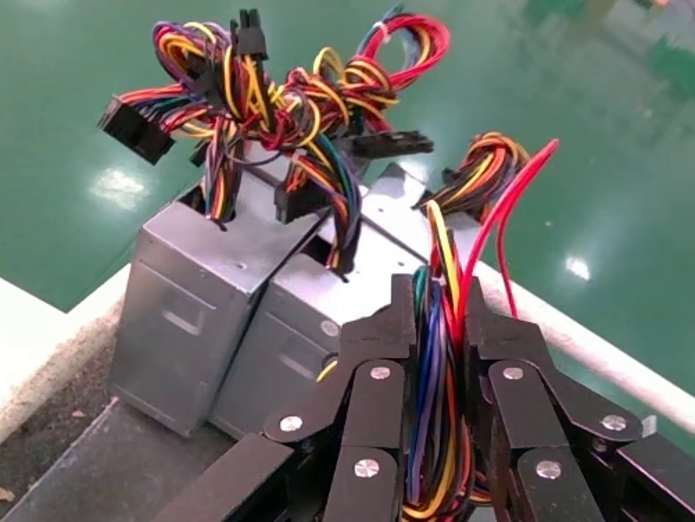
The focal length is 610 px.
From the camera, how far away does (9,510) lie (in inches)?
13.29

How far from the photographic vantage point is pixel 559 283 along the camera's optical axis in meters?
1.913

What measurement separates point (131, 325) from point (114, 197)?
50.50 inches

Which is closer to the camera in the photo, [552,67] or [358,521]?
[358,521]

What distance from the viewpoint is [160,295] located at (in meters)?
0.319

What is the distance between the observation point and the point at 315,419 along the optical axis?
102 mm

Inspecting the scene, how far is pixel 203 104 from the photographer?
35.7 centimetres

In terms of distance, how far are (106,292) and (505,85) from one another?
97.10 inches

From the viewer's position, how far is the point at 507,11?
3001mm

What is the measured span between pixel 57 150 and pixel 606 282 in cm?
169.3

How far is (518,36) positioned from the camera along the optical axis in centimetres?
287.6

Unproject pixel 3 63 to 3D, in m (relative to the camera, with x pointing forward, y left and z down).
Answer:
(1.680, 0.900, -0.518)

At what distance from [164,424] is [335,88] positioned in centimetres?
23.6

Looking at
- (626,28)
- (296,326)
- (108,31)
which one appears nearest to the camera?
(296,326)

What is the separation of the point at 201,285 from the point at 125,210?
1.308 metres

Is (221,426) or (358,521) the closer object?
(358,521)

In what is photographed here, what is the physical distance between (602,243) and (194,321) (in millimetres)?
2065

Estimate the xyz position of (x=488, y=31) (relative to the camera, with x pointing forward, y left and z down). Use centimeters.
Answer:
(280.5, -65.9, -106.5)

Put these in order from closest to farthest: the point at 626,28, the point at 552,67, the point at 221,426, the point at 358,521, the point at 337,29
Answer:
1. the point at 358,521
2. the point at 221,426
3. the point at 337,29
4. the point at 552,67
5. the point at 626,28

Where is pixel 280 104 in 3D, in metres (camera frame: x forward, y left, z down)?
(0.287, 0.030, -0.072)

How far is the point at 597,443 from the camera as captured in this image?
0.095 meters

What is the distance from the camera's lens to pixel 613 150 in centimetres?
256.0

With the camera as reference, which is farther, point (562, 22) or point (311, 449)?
point (562, 22)
